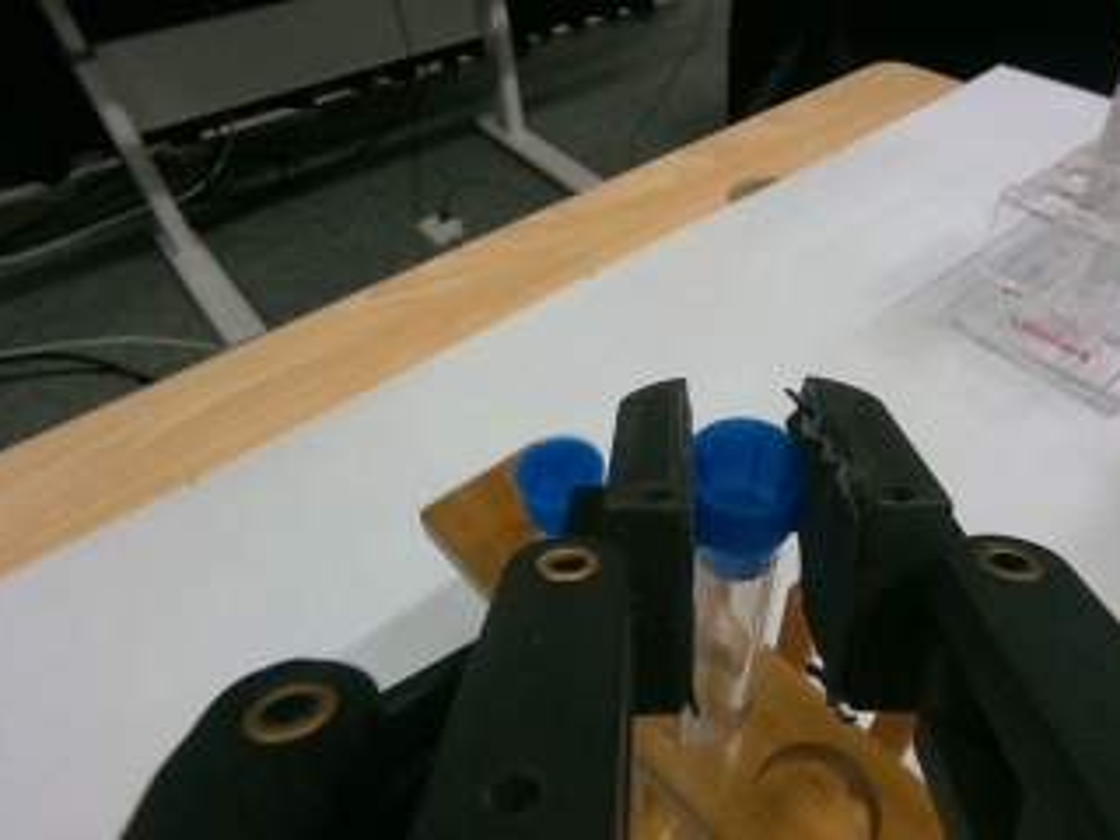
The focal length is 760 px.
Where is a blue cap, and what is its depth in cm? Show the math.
Position in the image: (747, 463)
Endpoints: (747, 421), (747, 579)
Span in the image = 579 - 421 = 158 px
True span ≈ 2.0 cm
Depth = focal length × true span / span in the image = 760 × 2.0 / 158 = 9.6 cm
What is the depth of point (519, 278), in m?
0.42
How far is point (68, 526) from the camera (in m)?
0.30
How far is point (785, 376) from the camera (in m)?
0.34
